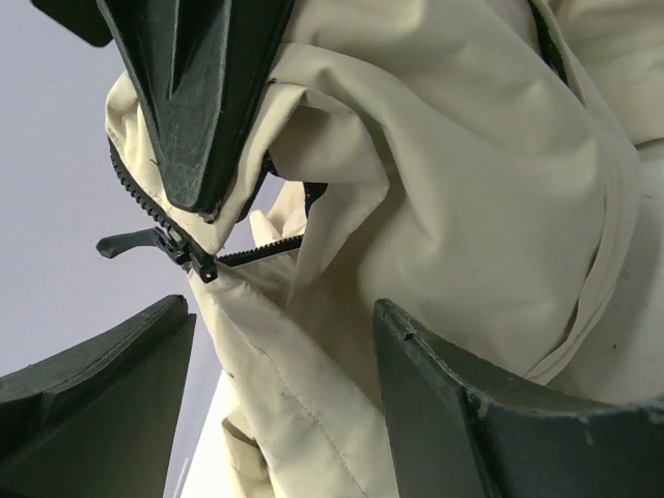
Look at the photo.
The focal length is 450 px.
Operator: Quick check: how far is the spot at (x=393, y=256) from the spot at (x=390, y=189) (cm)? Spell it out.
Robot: Two centimetres.
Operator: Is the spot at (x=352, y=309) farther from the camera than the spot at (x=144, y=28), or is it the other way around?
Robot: The spot at (x=352, y=309).
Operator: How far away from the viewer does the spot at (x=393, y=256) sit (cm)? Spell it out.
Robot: Sixteen centimetres.
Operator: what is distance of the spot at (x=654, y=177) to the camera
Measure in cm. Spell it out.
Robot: Thirty centimetres.
